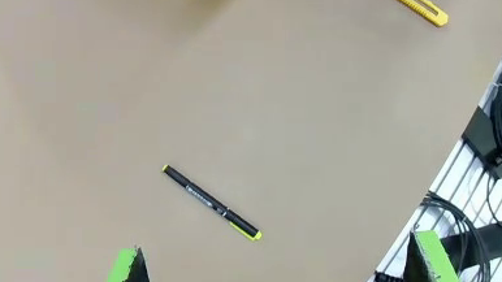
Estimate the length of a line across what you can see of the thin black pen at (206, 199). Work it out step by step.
True size ≈ 13.5 cm
Edge pixels: (163, 168), (259, 238)
Apparent size = √((259 - 163)² + (238 - 168)²) = 119 px
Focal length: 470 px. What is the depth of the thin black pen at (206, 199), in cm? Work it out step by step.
Depth = focal length · true size / apparent size = 470 · 13.5 / 119 = 53.3 cm
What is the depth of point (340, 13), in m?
0.60
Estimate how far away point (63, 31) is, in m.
0.56
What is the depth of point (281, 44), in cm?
57.9
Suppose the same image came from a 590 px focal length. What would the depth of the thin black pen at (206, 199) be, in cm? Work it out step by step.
Depth = focal length · true size / apparent size = 590 · 13.5 / 119 = 66.9 cm
